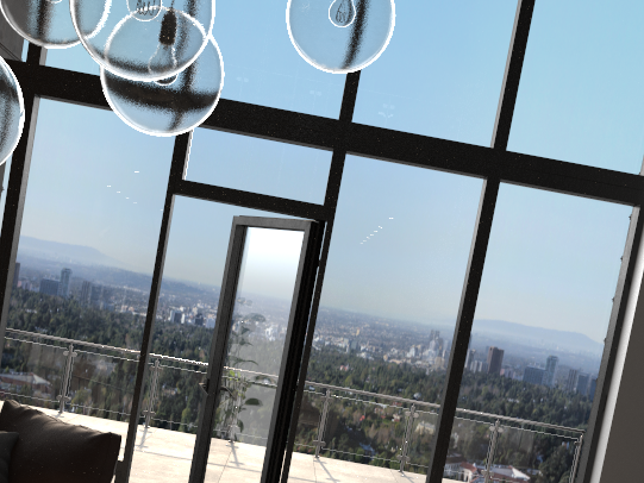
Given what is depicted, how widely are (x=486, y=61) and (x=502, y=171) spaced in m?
0.63

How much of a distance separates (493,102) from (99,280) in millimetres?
2397

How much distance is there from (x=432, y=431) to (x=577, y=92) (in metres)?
2.04

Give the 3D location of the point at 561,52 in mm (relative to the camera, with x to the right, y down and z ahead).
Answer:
(1314, -1017, 5993)

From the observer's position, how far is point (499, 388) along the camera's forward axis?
5877mm

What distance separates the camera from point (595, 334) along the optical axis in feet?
19.4

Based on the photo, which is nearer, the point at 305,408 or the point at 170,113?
the point at 170,113

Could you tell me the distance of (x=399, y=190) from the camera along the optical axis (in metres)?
5.92

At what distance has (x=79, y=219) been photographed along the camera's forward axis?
19.2 ft

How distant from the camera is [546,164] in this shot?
19.2 feet

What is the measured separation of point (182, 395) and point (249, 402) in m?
4.40

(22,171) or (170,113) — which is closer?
(170,113)

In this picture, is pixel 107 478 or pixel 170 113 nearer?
pixel 170 113

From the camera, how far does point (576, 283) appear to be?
5.92 m

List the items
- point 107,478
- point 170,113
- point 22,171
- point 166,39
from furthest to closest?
point 22,171
point 107,478
point 170,113
point 166,39

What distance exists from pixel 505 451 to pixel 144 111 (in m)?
4.32

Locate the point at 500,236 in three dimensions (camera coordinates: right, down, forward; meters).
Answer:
(1.00, -0.02, 5.92)

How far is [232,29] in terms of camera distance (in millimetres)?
5949

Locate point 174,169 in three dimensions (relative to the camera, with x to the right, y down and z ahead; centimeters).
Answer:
(-80, -38, 579)

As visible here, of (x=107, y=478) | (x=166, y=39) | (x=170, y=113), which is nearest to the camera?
(x=166, y=39)

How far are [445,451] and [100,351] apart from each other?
2.02 m

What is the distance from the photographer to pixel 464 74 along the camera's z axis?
597 centimetres

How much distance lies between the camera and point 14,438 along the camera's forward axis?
13.5 ft
